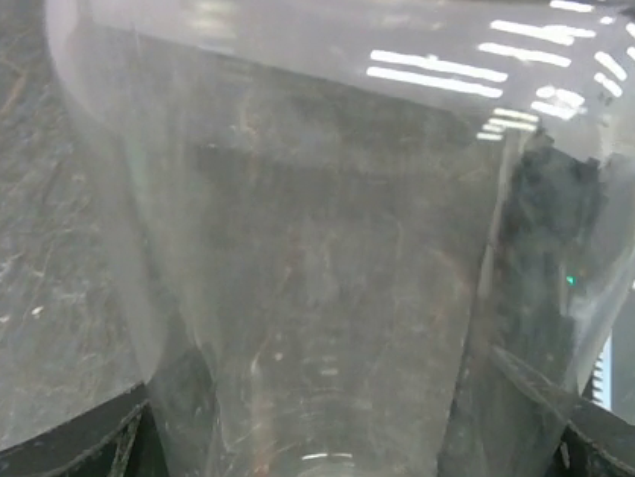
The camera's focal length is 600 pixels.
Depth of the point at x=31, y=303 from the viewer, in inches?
About 20.0 in.

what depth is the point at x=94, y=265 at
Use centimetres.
About 54.2 cm.

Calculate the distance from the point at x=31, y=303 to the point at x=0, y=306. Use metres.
About 0.023 m.

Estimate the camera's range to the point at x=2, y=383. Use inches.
About 18.0 in.

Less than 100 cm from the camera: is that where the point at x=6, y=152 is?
Yes.

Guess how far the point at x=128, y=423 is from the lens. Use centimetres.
About 9.4 cm.

